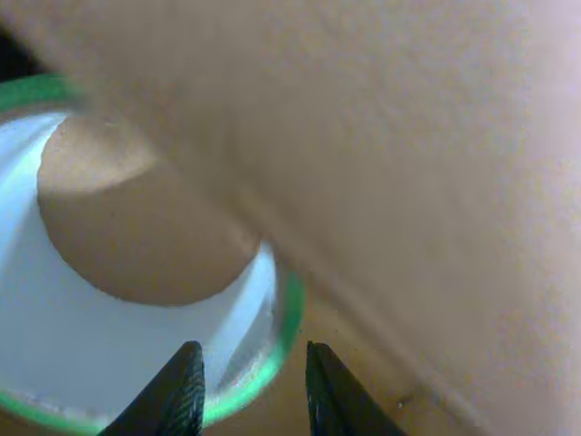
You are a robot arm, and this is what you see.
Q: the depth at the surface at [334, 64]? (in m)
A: 0.113 m.
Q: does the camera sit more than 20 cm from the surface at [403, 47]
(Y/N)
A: N.
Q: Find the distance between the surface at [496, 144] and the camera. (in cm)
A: 12.8 cm.
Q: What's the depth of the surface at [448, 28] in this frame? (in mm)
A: 113 mm.
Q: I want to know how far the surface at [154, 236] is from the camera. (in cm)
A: 13.2 cm.
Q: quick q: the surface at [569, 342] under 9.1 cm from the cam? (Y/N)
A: N.
